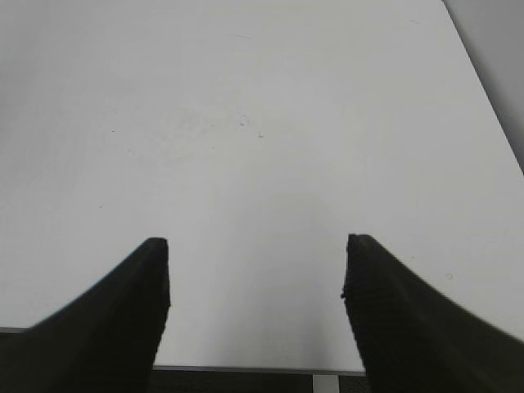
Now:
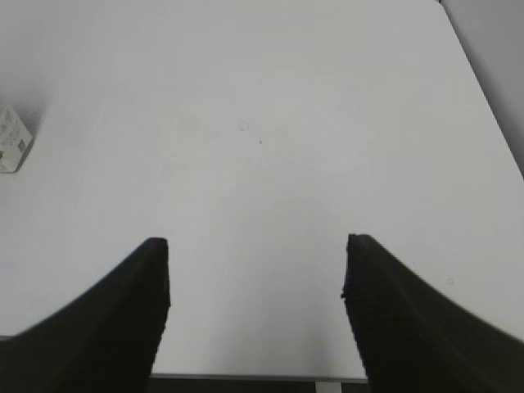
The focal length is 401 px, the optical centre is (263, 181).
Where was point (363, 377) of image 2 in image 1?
[362, 370]
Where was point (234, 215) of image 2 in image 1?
[233, 210]
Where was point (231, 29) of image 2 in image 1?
[230, 25]
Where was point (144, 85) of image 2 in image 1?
[143, 81]
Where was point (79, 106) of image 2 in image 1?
[78, 101]
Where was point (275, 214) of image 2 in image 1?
[274, 210]
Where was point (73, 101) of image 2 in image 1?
[72, 96]
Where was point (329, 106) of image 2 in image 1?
[328, 102]
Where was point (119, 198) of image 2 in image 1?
[118, 193]
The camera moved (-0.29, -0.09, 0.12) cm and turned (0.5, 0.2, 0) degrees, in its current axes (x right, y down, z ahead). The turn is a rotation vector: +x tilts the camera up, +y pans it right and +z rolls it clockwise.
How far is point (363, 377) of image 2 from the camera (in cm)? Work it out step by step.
Match in image 1: (362, 370)
Lens distortion: small
Without the rotation = (362, 370) rotated by (-0.5, -0.2, 0) degrees = (361, 374)
Disparity in y = 374 - 377 = -3 px, too small to triangulate
Depth by eye ≈ 32.0 cm
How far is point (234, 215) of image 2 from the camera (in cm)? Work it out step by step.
Match in image 1: (233, 210)
Lens distortion: small
Without the rotation = (233, 210) rotated by (-0.5, -0.2, 0) degrees = (232, 214)
Disparity in x = 232 - 234 = -2 px, too small to triangulate
Depth by eye ≈ 40.3 cm
